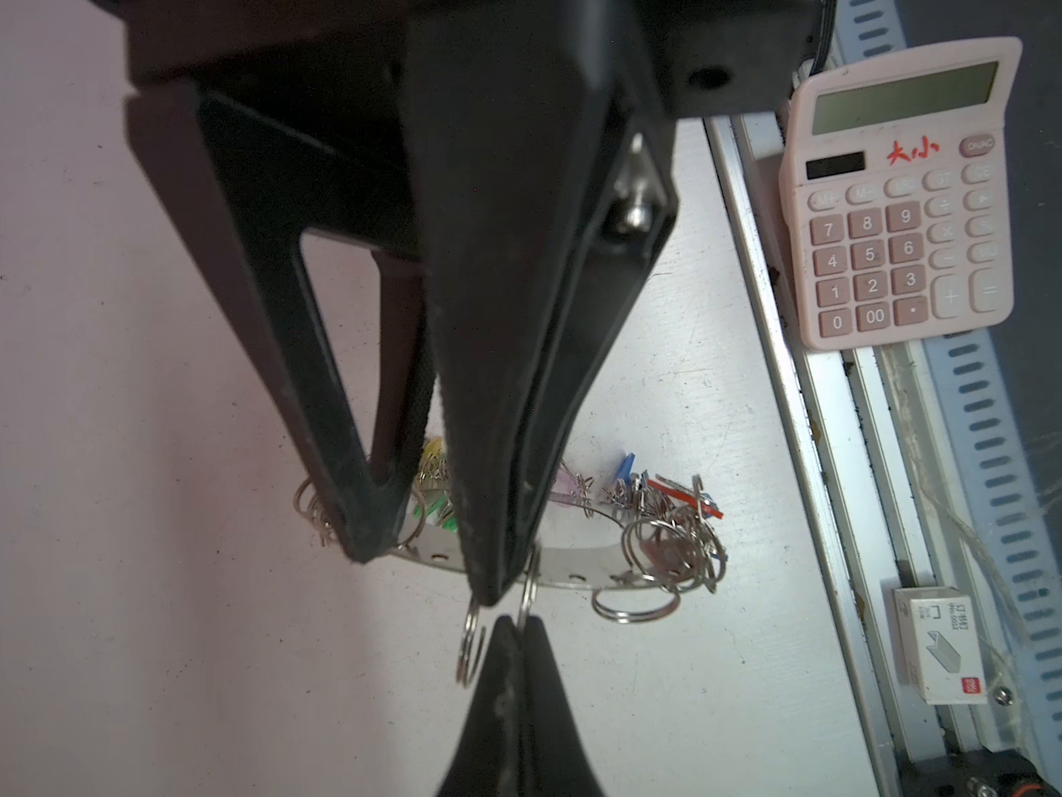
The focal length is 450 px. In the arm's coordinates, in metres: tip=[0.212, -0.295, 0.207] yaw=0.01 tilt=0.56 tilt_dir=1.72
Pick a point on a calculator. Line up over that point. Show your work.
Calculator: at (891, 173)
Spot straight below the gripper: (542, 500)
Offset right in the picture ≈ 0.205 m
Offset up in the picture ≈ 0.181 m
Picture right, in the arm's axes = (cos(yaw), sin(yaw)) = (cos(0.01), sin(0.01)) = (1.000, 0.010)
Picture up, in the arm's axes = (-sin(yaw), cos(yaw)) = (-0.010, 1.000)
Move = offset right · picture right + offset up · picture up = 0.205 · (1.000, 0.010) + 0.181 · (-0.010, 1.000) = (0.203, 0.183) m
New position = tip + move = (0.212, -0.295) + (0.203, 0.183) = (0.415, -0.112) m
Distance to move = √(0.203² + 0.183²) = 0.273 m
Lined up already (within 0.02 m)? 0.273 ≥ 0.02, so no
